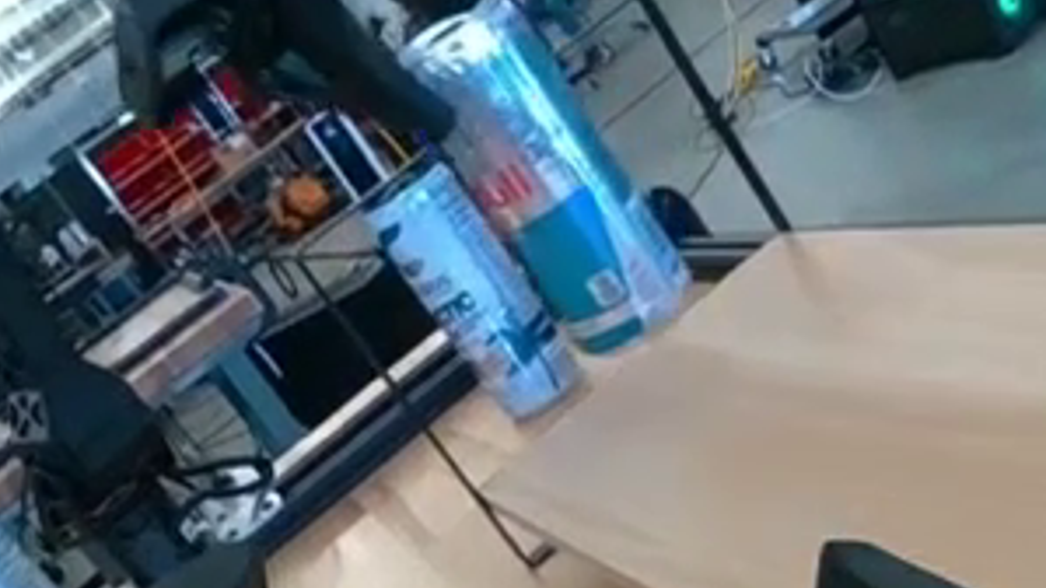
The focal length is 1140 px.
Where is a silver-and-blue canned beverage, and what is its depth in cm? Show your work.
Location: (536, 166)
Opposite edges: (447, 21), (643, 332)
Size in pixels = √((643 - 447)² + (332 - 21)²) = 368 px
Real size ≈ 13.6 cm
Distance = focal length × real size / size in pixels = 1140 × 13.6 / 368 = 42.1 cm
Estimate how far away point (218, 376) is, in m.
2.16
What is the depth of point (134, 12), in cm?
35.5
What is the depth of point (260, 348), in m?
2.30
